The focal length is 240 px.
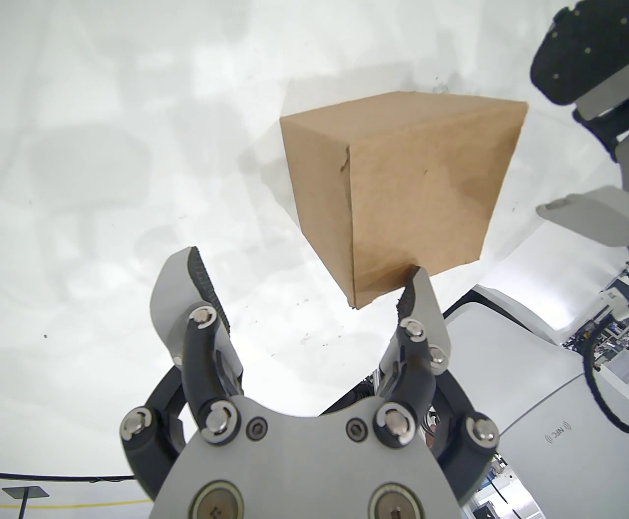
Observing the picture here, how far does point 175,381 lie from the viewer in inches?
3.19

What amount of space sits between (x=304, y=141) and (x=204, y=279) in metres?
0.08

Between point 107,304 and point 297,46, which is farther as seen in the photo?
point 107,304

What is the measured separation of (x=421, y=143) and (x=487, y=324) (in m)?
0.47

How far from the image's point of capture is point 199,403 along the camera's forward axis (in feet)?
0.21

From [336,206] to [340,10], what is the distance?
0.343 feet

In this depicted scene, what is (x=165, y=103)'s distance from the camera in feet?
0.36

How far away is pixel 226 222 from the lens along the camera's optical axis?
156mm

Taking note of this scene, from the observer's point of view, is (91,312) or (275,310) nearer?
(91,312)

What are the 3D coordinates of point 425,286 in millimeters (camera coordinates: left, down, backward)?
(-56, 10, -109)

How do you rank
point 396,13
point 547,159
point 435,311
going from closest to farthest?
point 435,311
point 396,13
point 547,159

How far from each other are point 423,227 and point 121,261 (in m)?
0.18

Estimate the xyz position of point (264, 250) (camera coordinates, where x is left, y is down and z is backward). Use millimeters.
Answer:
(32, -11, -180)

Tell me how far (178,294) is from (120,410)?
0.812 feet

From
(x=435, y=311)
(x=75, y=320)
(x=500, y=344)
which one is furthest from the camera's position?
(x=500, y=344)

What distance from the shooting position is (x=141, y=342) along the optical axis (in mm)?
189

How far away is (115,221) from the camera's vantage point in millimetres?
131

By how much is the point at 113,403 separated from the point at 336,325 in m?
0.24

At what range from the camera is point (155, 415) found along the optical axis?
71mm

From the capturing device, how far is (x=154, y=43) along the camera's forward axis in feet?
0.31

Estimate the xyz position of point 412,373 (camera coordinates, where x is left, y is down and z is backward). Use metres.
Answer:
(-0.031, 0.032, -0.069)

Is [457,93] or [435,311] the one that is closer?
[435,311]

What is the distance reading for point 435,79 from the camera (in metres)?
0.15
